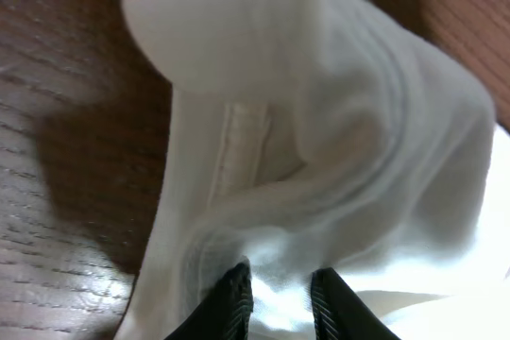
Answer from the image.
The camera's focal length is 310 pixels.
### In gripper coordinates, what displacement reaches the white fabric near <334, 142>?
1.6 centimeters to the right, 4.2 centimeters up, 0.8 centimeters forward.

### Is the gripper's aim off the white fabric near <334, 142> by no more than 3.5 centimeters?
No.

